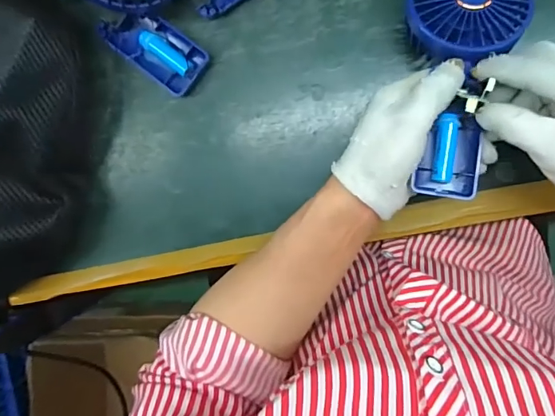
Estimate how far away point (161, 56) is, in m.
0.373
